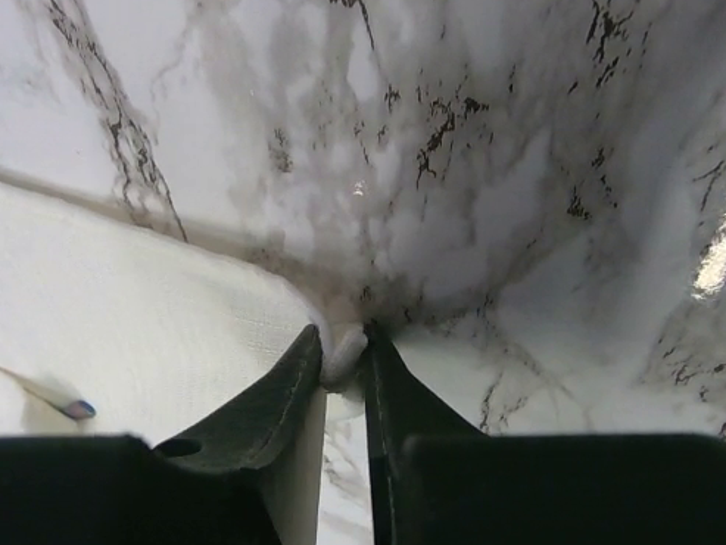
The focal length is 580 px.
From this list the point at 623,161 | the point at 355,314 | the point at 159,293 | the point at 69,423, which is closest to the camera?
the point at 623,161

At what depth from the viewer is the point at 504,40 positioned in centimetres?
8.9

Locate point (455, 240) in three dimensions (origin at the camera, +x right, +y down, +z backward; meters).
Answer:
(0.019, -0.007, -0.120)

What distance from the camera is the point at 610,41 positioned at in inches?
3.24

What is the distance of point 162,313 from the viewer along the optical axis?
19.6 cm

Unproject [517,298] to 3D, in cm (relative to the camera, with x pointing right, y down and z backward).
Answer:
(3.3, 0.5, -12.3)

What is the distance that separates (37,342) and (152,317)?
0.109 meters

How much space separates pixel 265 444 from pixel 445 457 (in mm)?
48

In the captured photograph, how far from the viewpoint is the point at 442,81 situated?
98 mm

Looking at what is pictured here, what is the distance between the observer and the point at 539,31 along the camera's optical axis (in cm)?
8.6

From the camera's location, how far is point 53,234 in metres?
0.197

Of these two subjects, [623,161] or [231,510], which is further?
[623,161]

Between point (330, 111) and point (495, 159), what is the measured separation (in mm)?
34

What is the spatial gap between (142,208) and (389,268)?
77 mm

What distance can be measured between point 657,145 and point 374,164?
5.2cm

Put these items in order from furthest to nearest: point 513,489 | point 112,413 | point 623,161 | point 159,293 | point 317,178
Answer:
point 112,413 > point 159,293 > point 317,178 > point 623,161 > point 513,489

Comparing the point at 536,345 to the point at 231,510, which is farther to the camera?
the point at 536,345

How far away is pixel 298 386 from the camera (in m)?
0.102

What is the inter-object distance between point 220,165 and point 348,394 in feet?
0.241

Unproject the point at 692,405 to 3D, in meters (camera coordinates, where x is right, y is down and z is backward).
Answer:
(0.069, 0.028, -0.120)

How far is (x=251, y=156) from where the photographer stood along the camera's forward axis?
0.431 feet

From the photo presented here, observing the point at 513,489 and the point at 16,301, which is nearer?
the point at 513,489

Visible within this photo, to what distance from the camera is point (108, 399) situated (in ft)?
0.919
